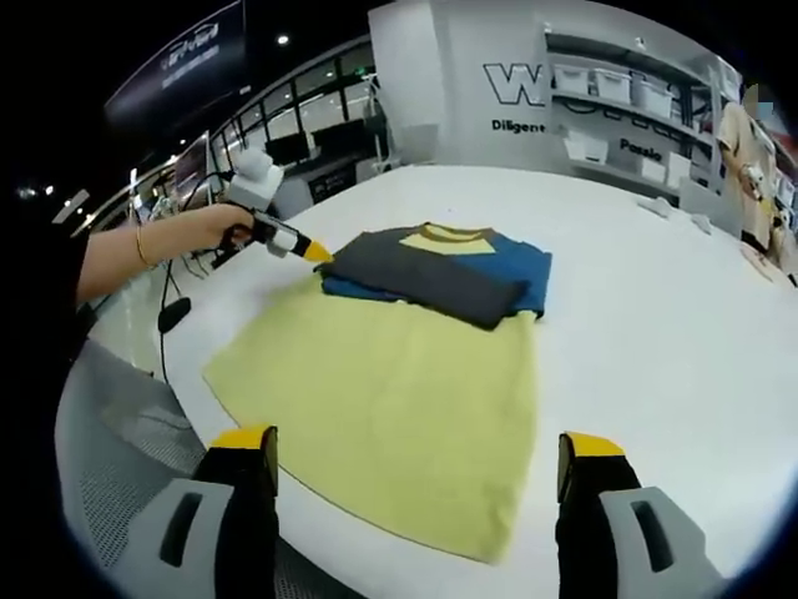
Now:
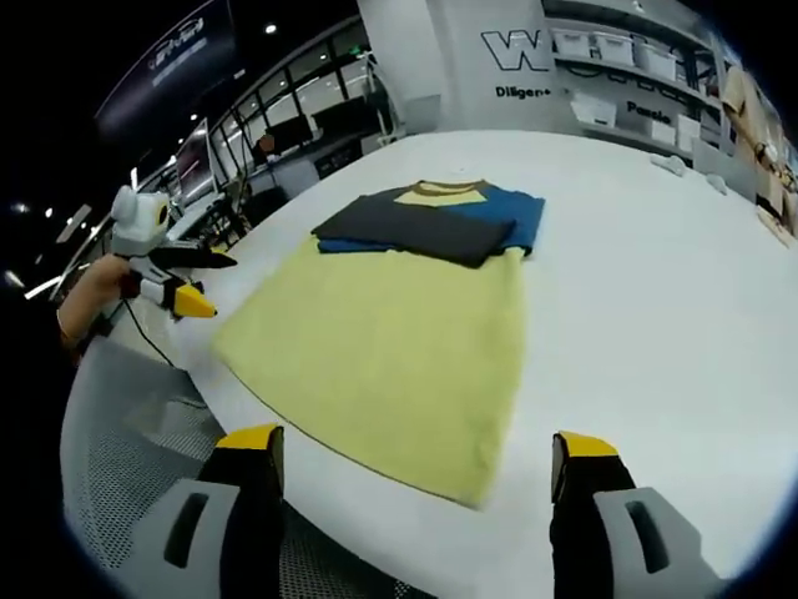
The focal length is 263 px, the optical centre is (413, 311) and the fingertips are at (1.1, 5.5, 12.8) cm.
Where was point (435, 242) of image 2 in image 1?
[448, 299]
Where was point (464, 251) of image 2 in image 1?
[478, 311]
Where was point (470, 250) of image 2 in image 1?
[484, 310]
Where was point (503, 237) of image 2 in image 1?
[516, 299]
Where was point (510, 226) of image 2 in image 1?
[522, 287]
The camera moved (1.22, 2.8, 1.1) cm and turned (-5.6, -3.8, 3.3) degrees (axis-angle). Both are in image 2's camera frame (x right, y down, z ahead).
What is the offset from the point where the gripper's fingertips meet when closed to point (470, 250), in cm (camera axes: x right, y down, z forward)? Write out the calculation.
Match in image 1: (484, 310)
Lens distortion: too large to triangulate
Depth: about 27.5 cm
Right of the camera: about 6.2 cm
Down from the camera: about -6.7 cm
Offset = (right, down, depth) - fingertips = (6.2, -6.7, 27.5) - (1.1, 5.5, 12.8) = (5.1, -12.2, 14.7) cm
Would the fingertips close on that exact spot? no
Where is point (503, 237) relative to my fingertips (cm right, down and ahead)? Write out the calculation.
Match in image 1: (516, 299)
Lens distortion: too large to triangulate
Depth: about 27.5 cm
Right of the camera: about 10.0 cm
Down from the camera: about -8.3 cm
Offset = (right, down, depth) - fingertips = (10.0, -8.3, 27.5) - (1.1, 5.5, 12.8) = (8.9, -13.8, 14.7) cm
Would the fingertips close on that exact spot? no
